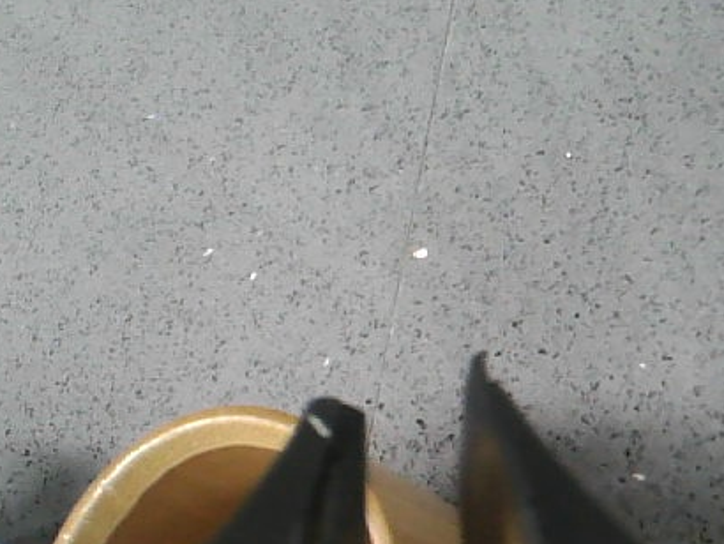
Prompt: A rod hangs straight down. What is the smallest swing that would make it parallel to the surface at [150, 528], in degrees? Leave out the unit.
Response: 8

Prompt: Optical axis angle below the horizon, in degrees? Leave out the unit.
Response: 55

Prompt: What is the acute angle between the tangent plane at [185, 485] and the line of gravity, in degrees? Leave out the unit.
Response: 7

